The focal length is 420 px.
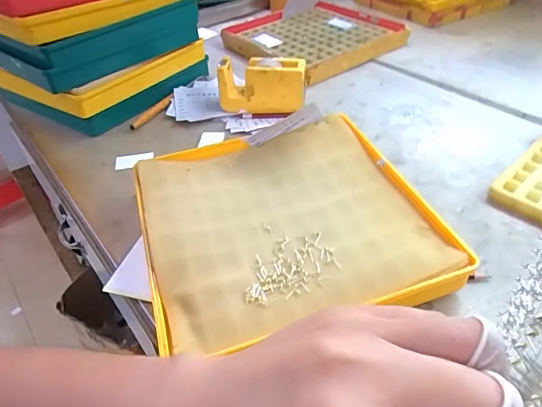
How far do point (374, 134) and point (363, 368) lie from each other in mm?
517

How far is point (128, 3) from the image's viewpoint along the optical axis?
60.9 centimetres

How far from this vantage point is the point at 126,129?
2.055 feet

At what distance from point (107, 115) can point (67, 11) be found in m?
0.148

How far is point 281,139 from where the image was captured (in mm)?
521

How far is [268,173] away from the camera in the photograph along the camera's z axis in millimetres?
486

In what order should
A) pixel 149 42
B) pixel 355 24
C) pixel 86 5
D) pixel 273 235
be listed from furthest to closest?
pixel 355 24 > pixel 149 42 > pixel 86 5 > pixel 273 235

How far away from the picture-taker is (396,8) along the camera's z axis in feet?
3.312

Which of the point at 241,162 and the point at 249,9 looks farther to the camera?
the point at 249,9

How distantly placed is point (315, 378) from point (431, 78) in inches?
28.11

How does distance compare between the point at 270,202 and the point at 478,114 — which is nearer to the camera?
the point at 270,202

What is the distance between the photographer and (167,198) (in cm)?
44.0

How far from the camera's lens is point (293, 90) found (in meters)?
0.636

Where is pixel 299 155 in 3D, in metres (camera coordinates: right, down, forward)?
(0.034, -0.058, 0.504)

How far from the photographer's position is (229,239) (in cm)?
40.1

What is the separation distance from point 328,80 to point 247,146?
0.952ft

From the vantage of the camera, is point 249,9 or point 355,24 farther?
point 249,9

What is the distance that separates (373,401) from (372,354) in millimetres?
15

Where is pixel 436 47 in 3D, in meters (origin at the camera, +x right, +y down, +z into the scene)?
(0.322, -0.303, 0.810)

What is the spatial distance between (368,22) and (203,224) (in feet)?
2.208

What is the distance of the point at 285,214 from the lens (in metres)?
0.434

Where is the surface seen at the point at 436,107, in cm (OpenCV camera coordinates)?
(25.9, -15.1, 65.1)

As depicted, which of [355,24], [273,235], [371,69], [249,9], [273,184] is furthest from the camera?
[249,9]
